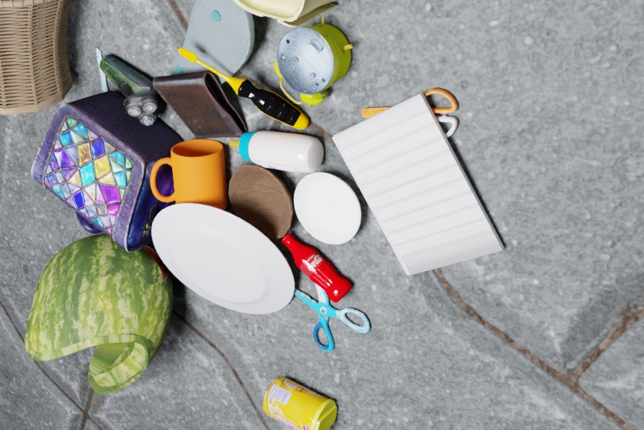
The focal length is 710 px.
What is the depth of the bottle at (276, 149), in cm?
97.2
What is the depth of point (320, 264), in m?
0.994
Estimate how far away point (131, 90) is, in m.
1.063
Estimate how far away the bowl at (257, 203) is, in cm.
102.4
